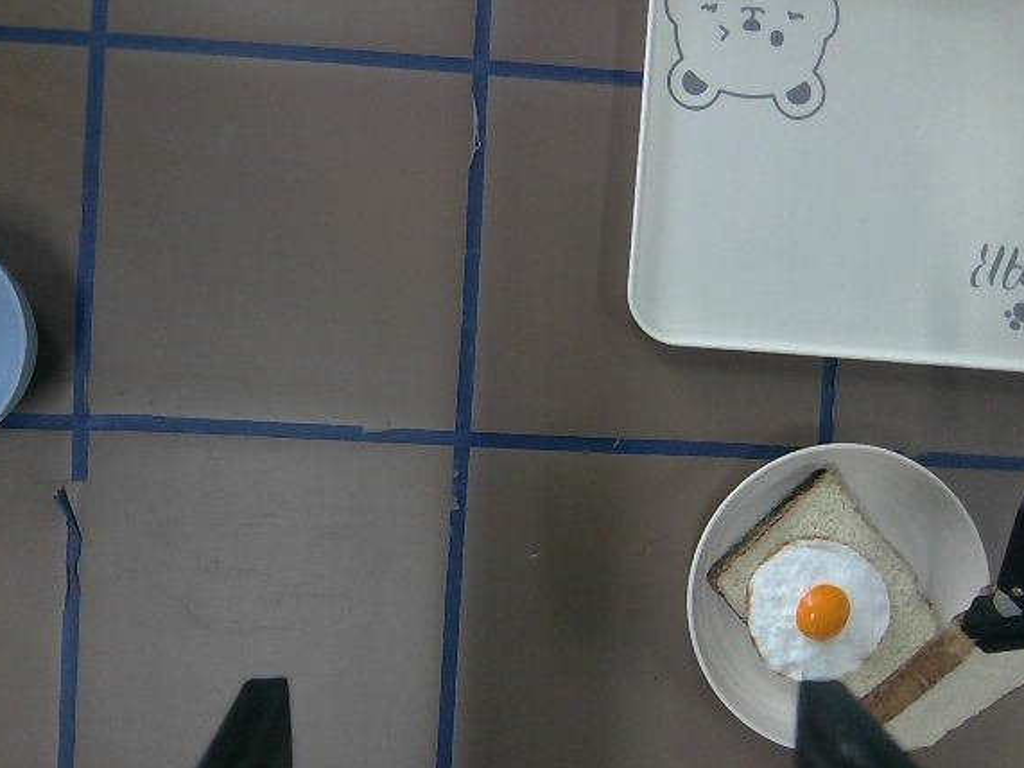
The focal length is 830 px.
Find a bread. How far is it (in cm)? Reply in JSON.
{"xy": [947, 680], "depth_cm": 40.4}
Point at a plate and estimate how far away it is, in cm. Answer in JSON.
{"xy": [920, 515], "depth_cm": 54.1}
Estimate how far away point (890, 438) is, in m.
0.554
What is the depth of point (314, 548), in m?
0.535
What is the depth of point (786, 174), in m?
0.545
